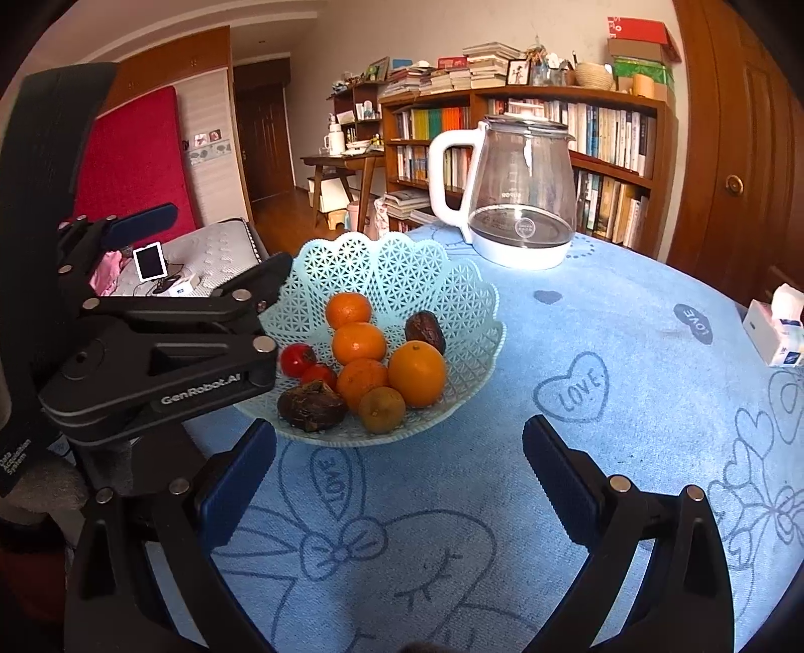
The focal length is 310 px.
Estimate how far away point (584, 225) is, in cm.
94.9
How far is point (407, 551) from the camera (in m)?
0.14
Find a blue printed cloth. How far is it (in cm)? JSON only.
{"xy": [628, 426], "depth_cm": 17.6}
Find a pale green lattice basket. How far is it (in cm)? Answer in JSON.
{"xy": [467, 286], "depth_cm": 25.3}
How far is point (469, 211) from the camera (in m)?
0.38
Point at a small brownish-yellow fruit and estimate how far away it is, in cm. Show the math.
Position in the image: (382, 409)
Edge pixels: (360, 421), (403, 399)
Size in pixels = √((403 - 360)² + (421 - 399)²) = 48 px
Real size ≈ 2.8 cm
Depth = focal length · real size / size in pixels = 310 · 2.8 / 48 = 18.1 cm
